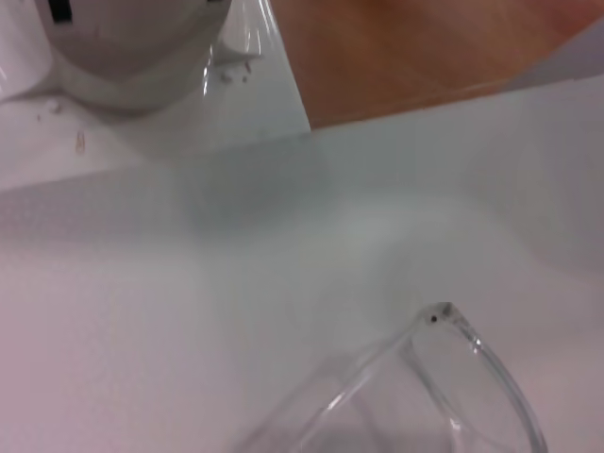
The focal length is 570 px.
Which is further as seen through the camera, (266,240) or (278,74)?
(278,74)

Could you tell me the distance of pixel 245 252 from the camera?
234 mm

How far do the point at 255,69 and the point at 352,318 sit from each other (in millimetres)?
491

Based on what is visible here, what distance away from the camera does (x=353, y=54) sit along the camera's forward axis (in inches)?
40.60

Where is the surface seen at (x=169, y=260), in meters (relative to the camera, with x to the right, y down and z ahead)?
(-0.054, 0.013, 0.224)

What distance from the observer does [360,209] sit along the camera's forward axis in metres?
0.252

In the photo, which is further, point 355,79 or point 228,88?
point 355,79

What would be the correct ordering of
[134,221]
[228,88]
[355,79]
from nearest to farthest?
[134,221]
[228,88]
[355,79]

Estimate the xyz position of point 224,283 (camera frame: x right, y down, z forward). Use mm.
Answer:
(-34, 22, 229)

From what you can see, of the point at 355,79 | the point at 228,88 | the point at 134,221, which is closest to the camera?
the point at 134,221

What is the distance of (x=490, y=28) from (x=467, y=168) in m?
0.969

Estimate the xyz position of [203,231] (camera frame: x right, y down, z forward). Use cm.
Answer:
(-4.2, 0.2, 22.9)

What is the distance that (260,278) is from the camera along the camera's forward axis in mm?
234

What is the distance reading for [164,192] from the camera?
22.6 cm

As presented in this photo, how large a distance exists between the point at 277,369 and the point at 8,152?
42.5 centimetres

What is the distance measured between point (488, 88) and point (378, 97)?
0.776ft

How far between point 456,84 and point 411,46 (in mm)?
111

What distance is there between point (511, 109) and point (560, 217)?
0.059 metres

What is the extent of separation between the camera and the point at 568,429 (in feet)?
0.874

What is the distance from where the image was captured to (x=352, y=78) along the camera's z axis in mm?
1026

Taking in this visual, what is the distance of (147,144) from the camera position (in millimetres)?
608

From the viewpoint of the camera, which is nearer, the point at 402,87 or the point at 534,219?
the point at 534,219

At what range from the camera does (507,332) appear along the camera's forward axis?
0.872ft
